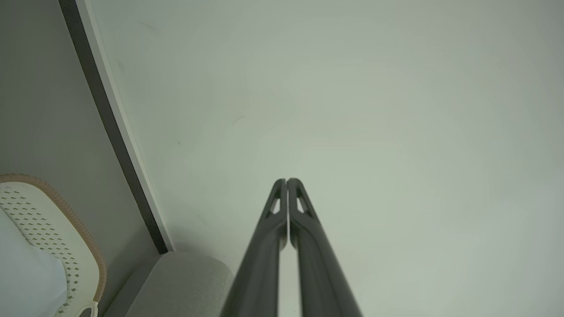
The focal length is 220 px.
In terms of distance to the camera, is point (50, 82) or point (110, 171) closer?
point (50, 82)

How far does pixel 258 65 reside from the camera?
0.50 m

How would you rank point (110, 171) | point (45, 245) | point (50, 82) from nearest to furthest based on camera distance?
point (45, 245) → point (50, 82) → point (110, 171)

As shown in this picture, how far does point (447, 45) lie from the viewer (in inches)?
18.22

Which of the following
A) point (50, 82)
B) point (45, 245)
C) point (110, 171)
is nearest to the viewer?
point (45, 245)

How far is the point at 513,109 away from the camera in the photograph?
520 mm

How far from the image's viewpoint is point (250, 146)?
1.981 feet

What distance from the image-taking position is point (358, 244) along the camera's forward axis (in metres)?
0.79

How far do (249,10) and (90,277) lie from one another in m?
0.63

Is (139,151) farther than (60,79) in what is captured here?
Yes

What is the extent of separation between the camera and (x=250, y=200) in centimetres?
69.9

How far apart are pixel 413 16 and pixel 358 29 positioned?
0.12 metres

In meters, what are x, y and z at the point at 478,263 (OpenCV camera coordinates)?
(0.768, 0.379, 0.806)

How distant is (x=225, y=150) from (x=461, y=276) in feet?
3.45

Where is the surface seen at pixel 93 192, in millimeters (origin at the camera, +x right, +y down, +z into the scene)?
(-495, 65, 548)

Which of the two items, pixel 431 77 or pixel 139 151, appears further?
pixel 139 151

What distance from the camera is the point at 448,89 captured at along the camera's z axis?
0.51 metres

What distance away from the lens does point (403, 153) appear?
0.60m

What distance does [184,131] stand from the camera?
585 mm

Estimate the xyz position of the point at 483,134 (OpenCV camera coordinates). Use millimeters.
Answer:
(541, -90, 558)

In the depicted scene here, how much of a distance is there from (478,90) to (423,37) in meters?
0.20

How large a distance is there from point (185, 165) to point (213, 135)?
0.454ft

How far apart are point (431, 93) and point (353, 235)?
0.50 metres
